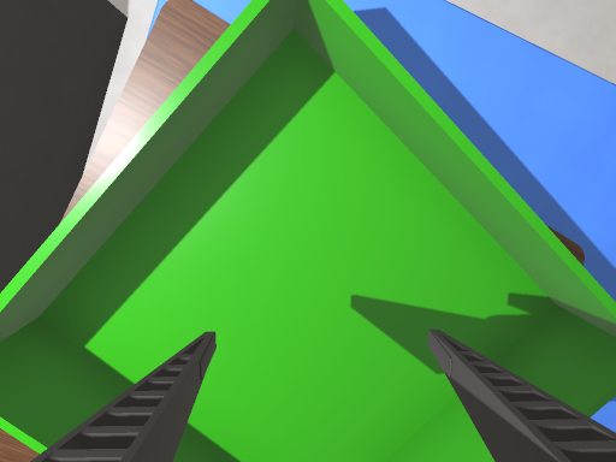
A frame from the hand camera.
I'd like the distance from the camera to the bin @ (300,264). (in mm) 286 millimetres
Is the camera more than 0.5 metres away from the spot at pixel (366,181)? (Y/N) N
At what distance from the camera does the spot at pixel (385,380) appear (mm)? 311 millimetres
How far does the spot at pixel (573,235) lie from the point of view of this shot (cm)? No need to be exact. 30 centimetres
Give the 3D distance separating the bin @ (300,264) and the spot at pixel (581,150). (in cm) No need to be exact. 24 centimetres
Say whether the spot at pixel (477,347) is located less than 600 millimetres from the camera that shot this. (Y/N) Y
